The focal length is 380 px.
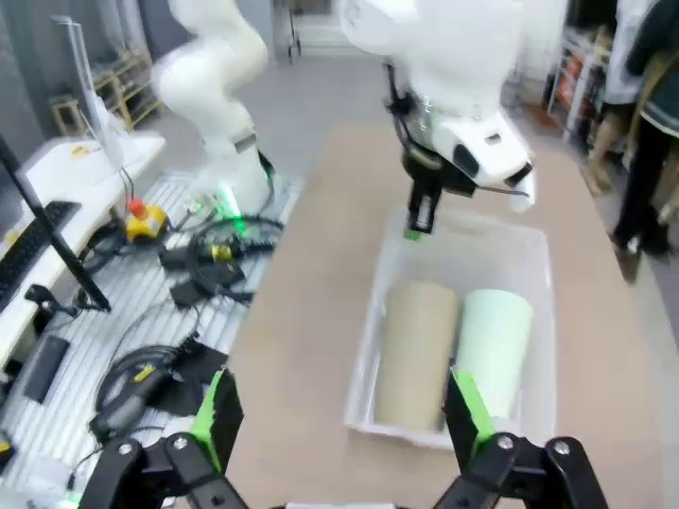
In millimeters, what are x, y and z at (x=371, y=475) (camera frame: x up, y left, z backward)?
(-221, -34, -372)

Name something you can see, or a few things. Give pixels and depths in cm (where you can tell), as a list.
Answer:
- cable-strewn floor [160, 308]
- basket [530, 249]: 48.5 cm

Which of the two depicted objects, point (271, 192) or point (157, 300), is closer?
point (157, 300)

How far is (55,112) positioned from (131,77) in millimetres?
823

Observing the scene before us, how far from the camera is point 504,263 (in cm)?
53.3

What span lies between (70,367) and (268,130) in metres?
2.310

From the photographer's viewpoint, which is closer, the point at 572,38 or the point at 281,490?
the point at 281,490

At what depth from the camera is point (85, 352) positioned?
2.083 feet

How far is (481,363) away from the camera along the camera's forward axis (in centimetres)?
37.1

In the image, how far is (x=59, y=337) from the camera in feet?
2.142

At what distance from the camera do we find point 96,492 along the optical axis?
7.1 centimetres

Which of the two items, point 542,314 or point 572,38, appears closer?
point 542,314

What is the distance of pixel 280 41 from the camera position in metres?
3.479

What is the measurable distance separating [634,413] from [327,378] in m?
0.421

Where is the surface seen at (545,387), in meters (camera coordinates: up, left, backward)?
(-0.129, -0.224, -0.367)

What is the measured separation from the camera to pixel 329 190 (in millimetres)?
691

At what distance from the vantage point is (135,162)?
964 mm

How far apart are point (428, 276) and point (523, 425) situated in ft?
0.808
